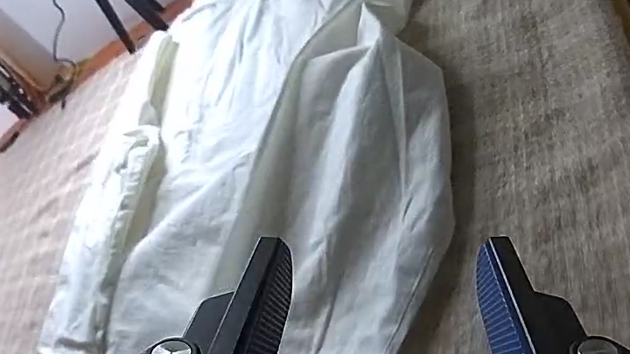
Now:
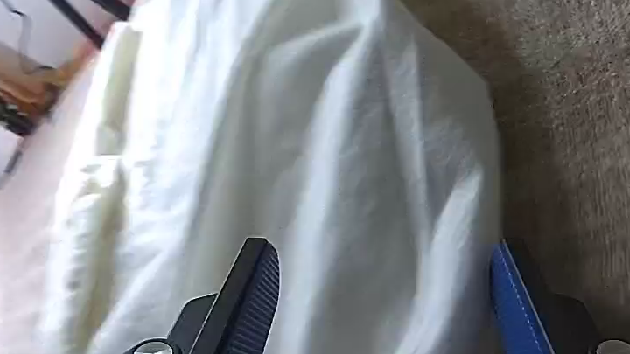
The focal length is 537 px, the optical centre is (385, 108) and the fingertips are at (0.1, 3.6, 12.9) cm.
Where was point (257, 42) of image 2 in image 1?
[291, 65]
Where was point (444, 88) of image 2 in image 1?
[421, 96]
